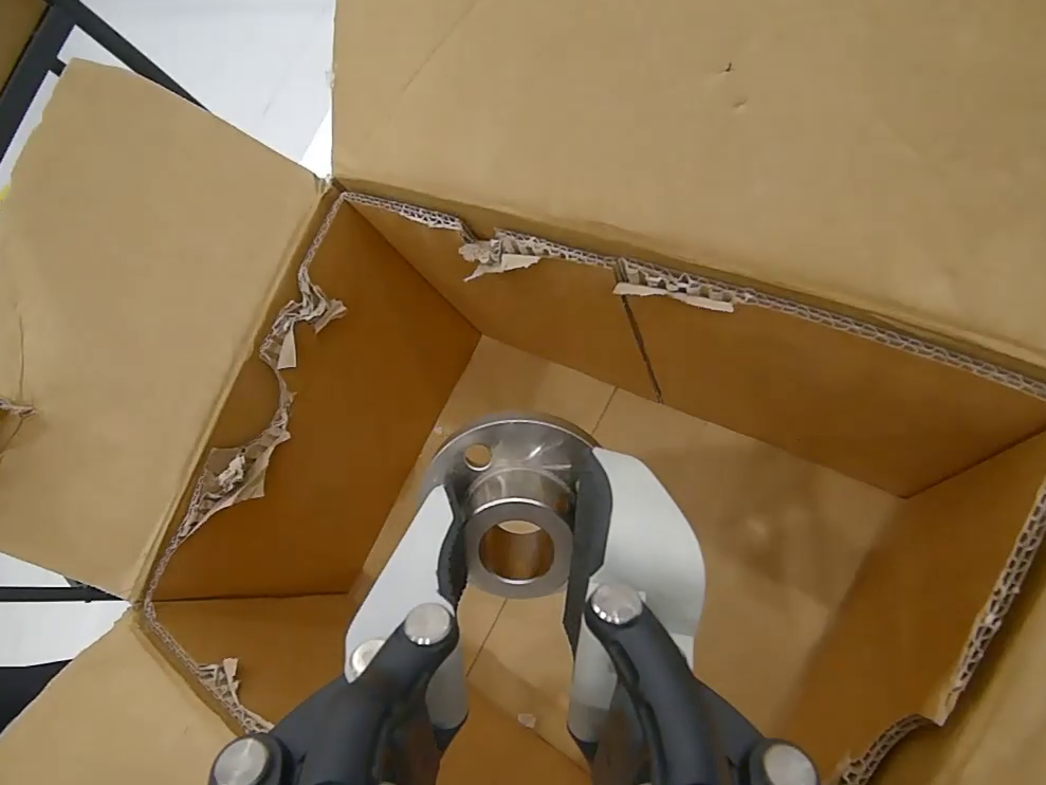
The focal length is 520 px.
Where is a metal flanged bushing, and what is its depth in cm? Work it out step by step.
Pixel: (510, 472)
Edges: (483, 589), (521, 414)
Span in the image = √((521 - 483)² + (589 - 414)²) = 179 px
Actual span ≈ 4.7 cm
Depth = focal length × actual span / span in the image = 520 × 4.7 / 179 = 13.7 cm
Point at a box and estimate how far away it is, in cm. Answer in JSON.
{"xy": [820, 223], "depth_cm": 14.7}
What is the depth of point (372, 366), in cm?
29.5
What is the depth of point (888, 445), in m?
0.220
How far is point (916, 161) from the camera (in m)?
0.130
